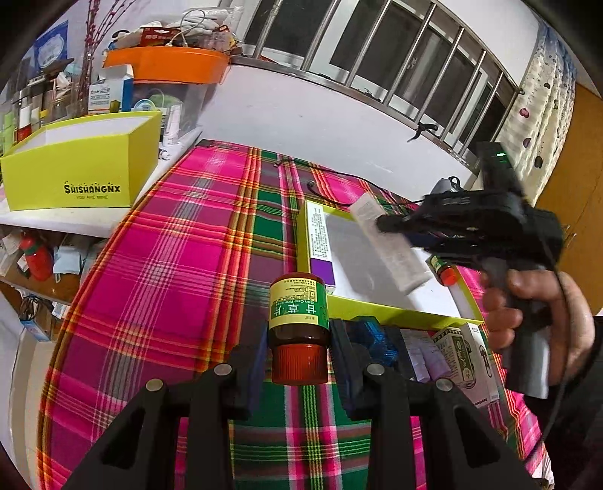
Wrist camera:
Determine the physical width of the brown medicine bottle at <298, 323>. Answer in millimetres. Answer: 29 millimetres
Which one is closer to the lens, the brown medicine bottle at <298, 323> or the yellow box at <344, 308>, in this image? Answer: the brown medicine bottle
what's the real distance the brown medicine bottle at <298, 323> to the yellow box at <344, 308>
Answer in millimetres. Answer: 103 millimetres
